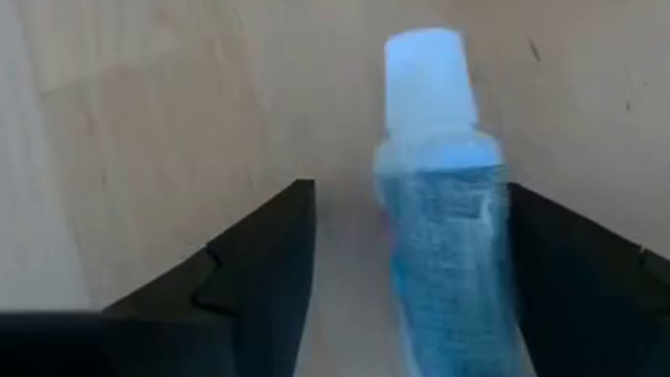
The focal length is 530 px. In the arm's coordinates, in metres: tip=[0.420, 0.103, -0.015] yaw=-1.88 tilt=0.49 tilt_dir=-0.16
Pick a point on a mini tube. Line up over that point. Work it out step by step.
Mini tube: at (444, 251)
Where the gripper would land: (412, 206)
Gap right in the image ≈ 0.006 m
Gap up in the image ≈ -0.008 m
Image right, in the arm's axes = (cos(yaw), sin(yaw)) = (cos(-1.88), sin(-1.88)) = (-0.304, -0.953)
Image up, in the arm's axes = (-sin(yaw), cos(yaw)) = (0.953, -0.304)
Move = gap right × image right + gap up × image up = 0.006 × (-0.304, -0.953) + (-0.008) × (0.953, -0.304) = (-0.009, -0.003) m
Goal = tip + move = (0.420, 0.103) + (-0.009, -0.003) = (0.411, 0.100) m
Distance to move = √((-0.009)² + (-0.003)²) = 0.009 m
Lined up to begin with (within 0.02 m)? 0.009 < 0.02, so yes
